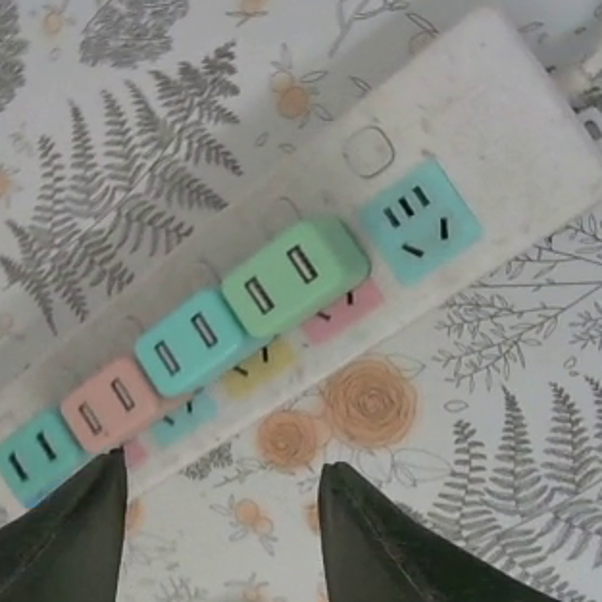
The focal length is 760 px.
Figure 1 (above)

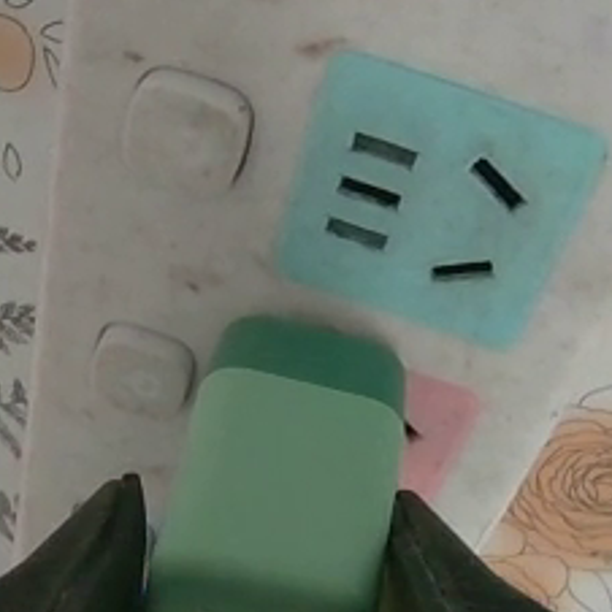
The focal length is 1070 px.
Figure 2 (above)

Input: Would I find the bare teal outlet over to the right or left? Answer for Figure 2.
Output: right
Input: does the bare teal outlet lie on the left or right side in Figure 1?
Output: right
